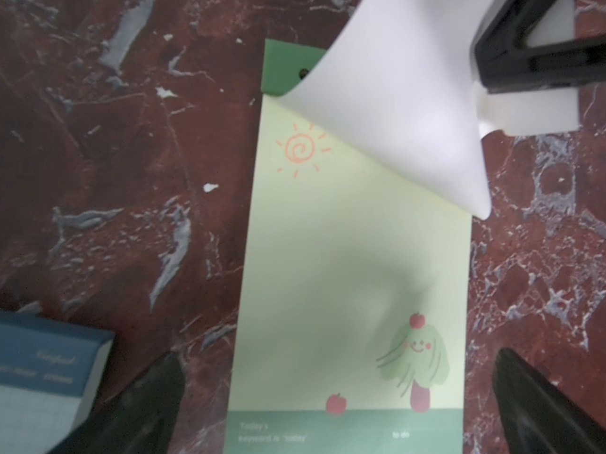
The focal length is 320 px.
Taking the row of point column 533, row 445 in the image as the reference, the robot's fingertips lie above it.
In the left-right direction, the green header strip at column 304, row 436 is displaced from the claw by 1.1 cm to the left.
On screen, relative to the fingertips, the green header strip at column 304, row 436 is lower.
